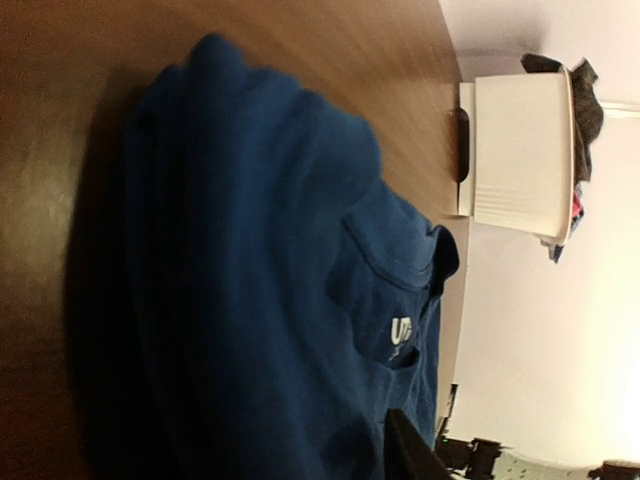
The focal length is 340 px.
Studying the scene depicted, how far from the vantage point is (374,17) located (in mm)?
153

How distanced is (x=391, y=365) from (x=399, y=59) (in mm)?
184

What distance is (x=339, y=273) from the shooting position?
0.101m

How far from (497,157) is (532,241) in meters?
0.361

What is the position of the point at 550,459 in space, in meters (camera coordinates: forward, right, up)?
(0.623, 0.574, -0.541)

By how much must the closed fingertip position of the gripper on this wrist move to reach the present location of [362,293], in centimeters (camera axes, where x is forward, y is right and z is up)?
(2.0, 1.0, 3.8)

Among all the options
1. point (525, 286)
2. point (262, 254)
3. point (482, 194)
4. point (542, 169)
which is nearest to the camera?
point (262, 254)

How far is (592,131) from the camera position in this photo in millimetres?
356

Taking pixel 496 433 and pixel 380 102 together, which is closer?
pixel 380 102

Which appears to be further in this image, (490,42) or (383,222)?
(490,42)

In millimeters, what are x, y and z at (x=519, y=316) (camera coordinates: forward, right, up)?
(702, 454, -157)

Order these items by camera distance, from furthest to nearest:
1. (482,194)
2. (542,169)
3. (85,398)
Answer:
(482,194) → (542,169) → (85,398)

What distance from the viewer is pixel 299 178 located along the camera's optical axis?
0.076 m

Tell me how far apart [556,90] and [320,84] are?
45.6cm

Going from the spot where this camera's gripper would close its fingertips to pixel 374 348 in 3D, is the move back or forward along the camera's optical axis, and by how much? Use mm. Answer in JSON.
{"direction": "forward", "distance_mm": 27}

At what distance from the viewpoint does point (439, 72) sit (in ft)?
1.085

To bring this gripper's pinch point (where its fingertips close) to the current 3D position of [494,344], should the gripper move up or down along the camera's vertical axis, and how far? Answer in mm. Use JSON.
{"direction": "down", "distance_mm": 175}

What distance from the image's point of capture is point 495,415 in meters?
0.711

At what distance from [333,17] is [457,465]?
0.699m

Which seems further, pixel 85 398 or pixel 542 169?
pixel 542 169

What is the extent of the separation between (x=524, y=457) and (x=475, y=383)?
31.2cm

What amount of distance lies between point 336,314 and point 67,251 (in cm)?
7.4

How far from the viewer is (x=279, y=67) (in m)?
0.088

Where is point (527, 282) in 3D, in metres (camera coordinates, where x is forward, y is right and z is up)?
(0.696, 0.468, -0.076)

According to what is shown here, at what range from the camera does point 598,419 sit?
0.577 metres

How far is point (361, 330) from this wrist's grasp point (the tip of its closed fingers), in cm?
3.4

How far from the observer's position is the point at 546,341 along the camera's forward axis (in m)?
0.666
